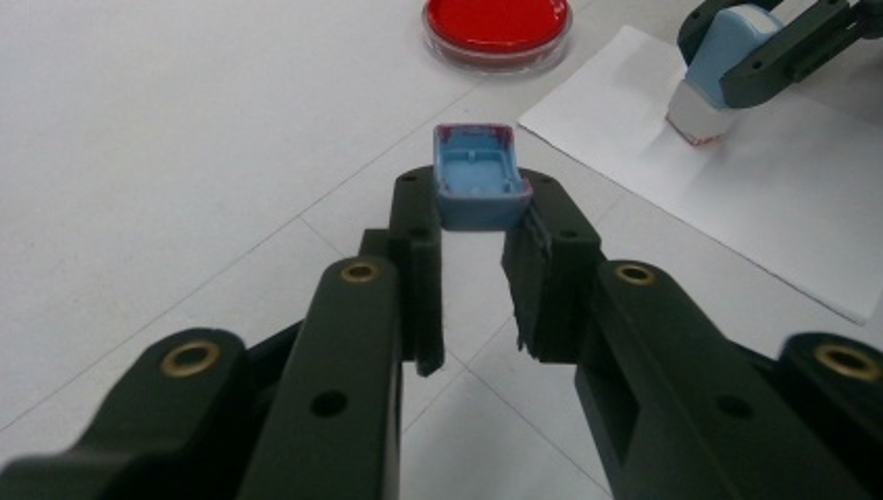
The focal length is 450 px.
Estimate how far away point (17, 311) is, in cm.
16.3
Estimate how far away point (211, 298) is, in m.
0.164
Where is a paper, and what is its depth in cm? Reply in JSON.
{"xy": [777, 190], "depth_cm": 18.6}
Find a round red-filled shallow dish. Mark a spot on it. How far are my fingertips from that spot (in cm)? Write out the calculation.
Where the fingertips would meet: pixel (461, 230), depth ~ 10.8 cm
Round red-filled shallow dish: pixel (492, 36), depth ~ 22.9 cm
Forward = object depth - fingertip depth = 22.9 - 10.8 = 12.1 cm
Right of the fingertips ~ 2.1 cm
Down from the fingertips ~ -10.4 cm
Total distance = sqrt(forward**2 + right**2 + down**2) = sqrt(12.1**2 + 2.1**2 + (-10.4)**2) = 16.1 cm
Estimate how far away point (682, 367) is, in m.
0.056
